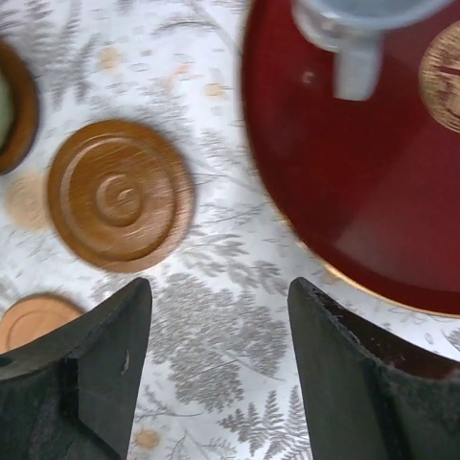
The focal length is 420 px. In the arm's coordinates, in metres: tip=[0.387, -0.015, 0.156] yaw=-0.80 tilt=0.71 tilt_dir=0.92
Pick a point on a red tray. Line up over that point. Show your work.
Red tray: pixel (447, 189)
Where the gripper would land: (248, 223)
Error right in the picture ≈ 0.131 m
Error up in the picture ≈ 0.026 m
Picture right, in the arm's axes = (cos(yaw), sin(yaw)) = (cos(-0.80), sin(-0.80)) = (0.697, -0.717)
Picture up, in the arm's axes = (-sin(yaw), cos(yaw)) = (0.717, 0.697)
Move = error right · picture right + error up · picture up = 0.131 · (0.697, -0.717) + 0.026 · (0.717, 0.697) = (0.110, -0.076) m
Target = tip + move = (0.387, -0.015) + (0.110, -0.076) = (0.497, -0.091) m
Distance to move = √(0.110² + (-0.076)²) = 0.134 m
Lined up before moving (within 0.02 m)? 0.134 ≥ 0.02, so no
